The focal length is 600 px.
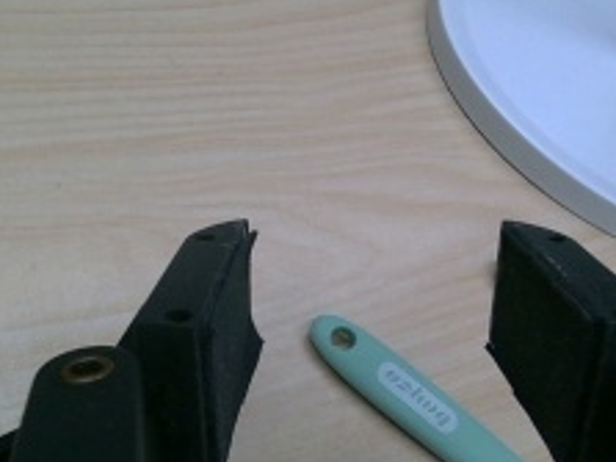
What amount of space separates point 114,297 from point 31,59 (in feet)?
0.309

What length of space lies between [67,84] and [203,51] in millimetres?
48

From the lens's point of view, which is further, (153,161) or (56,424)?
(153,161)

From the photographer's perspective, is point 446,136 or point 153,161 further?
point 446,136

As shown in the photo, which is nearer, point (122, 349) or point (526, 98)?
point (122, 349)

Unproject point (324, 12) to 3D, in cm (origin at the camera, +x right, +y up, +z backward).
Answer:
(0.7, 8.9, -25.0)

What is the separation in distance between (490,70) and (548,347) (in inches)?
6.61

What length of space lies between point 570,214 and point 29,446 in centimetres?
19.7

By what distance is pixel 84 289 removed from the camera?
6.19 inches

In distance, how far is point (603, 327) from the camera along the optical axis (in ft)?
0.251

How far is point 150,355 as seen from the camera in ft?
0.254

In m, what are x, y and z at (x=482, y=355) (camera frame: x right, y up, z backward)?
(0.050, -0.036, -0.169)

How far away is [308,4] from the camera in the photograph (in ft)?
0.823

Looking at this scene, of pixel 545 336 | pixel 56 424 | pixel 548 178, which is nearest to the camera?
pixel 56 424

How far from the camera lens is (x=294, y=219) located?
0.184m

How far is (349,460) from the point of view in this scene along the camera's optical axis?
144 millimetres

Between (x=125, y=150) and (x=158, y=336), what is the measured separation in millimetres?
122

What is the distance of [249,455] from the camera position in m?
0.140

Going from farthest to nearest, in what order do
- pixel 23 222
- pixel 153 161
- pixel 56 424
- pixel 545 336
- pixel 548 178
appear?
1. pixel 548 178
2. pixel 153 161
3. pixel 23 222
4. pixel 545 336
5. pixel 56 424

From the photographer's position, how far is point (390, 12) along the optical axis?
26.0cm

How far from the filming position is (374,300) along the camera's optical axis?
6.80 inches

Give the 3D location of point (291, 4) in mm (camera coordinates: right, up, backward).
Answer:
(-6, 91, -248)
